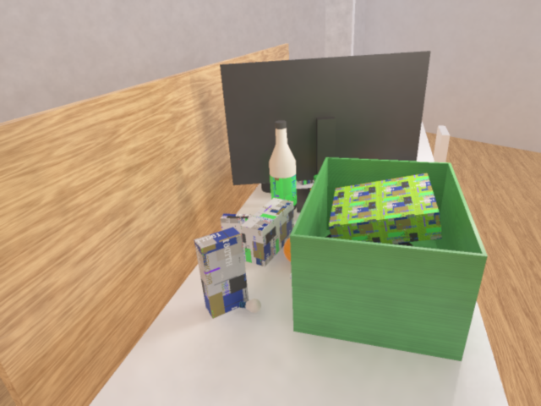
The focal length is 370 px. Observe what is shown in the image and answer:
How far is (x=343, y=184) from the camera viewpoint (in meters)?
0.980

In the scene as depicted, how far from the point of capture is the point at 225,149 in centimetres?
133.3

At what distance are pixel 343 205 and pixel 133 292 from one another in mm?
533

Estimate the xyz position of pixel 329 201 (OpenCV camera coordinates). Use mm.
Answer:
(162, -4, 1014)

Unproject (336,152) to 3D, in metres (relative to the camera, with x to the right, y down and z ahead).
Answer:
(0.210, -0.159, 1.163)

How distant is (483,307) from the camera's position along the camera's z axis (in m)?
1.771

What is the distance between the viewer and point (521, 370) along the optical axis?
1455 millimetres

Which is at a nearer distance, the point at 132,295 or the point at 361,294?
the point at 361,294

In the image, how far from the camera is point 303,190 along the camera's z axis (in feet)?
4.229

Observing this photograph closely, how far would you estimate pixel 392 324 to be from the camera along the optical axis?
0.645m

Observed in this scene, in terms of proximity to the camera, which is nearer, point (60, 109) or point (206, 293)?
point (60, 109)

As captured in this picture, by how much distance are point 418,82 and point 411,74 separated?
34mm

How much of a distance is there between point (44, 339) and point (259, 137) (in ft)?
2.461

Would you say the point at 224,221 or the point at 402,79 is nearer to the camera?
the point at 224,221

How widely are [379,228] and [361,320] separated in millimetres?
179

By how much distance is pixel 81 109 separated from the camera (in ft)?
2.239

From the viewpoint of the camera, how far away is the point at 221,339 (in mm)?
713
